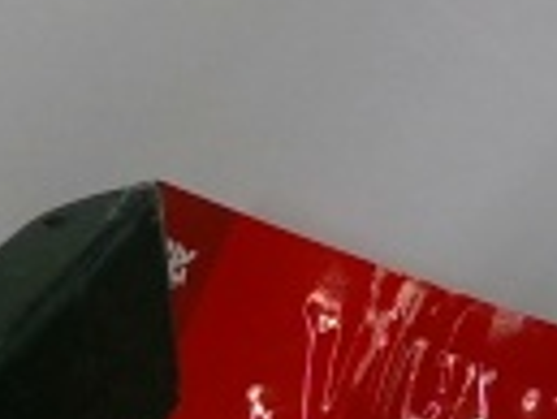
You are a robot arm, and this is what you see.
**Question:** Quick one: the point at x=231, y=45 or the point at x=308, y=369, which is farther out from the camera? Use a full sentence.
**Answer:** Seen from the camera, of the point at x=308, y=369 and the point at x=231, y=45 the further one is the point at x=231, y=45.

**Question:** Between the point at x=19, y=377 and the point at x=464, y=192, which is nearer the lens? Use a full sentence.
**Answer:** The point at x=464, y=192 and the point at x=19, y=377 differ in depth, and the closer of them is the point at x=19, y=377.

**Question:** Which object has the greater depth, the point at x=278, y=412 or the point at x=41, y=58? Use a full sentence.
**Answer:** Between the point at x=278, y=412 and the point at x=41, y=58, the greater distance from the camera belongs to the point at x=41, y=58.

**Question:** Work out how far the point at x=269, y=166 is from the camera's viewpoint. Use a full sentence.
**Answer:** In camera coordinates, the point at x=269, y=166 has a depth of 0.17 m.

